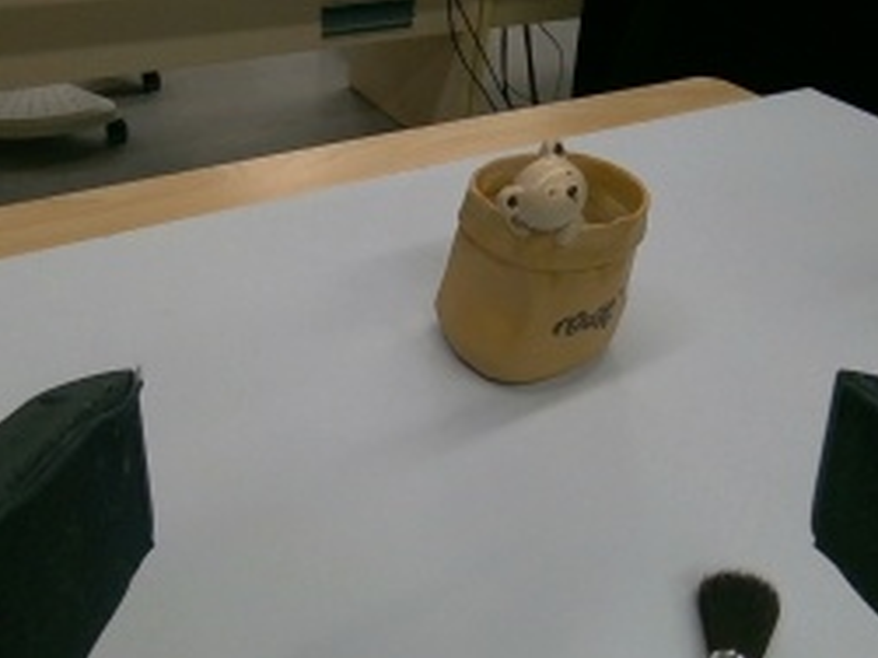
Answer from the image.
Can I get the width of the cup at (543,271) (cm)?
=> I'd say 7.7 cm.
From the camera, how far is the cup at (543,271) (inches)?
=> That's 11.7 in.
